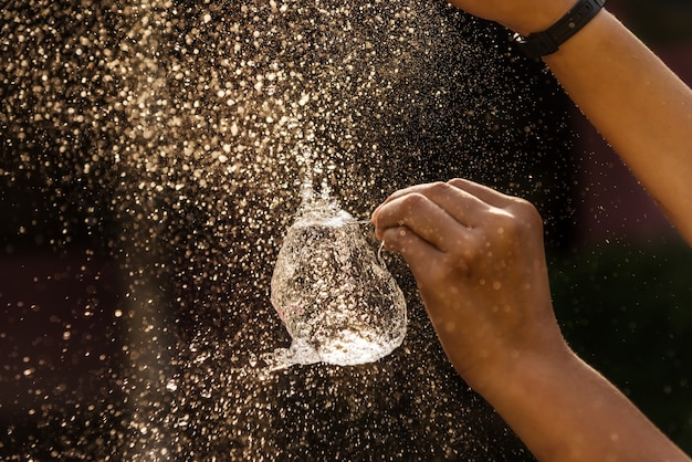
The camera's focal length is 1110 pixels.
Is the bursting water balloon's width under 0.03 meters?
Nope

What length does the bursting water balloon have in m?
Roughly 0.10 meters at its longest.

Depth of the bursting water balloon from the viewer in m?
About 0.61 meters.

